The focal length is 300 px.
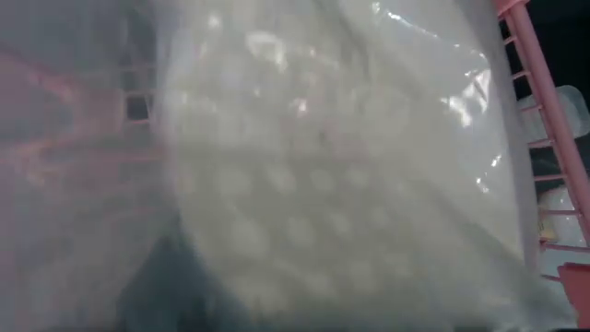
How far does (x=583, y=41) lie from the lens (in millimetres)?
476

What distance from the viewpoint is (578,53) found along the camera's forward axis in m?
0.472

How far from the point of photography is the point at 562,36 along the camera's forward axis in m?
0.468

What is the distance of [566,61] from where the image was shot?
18.29 inches
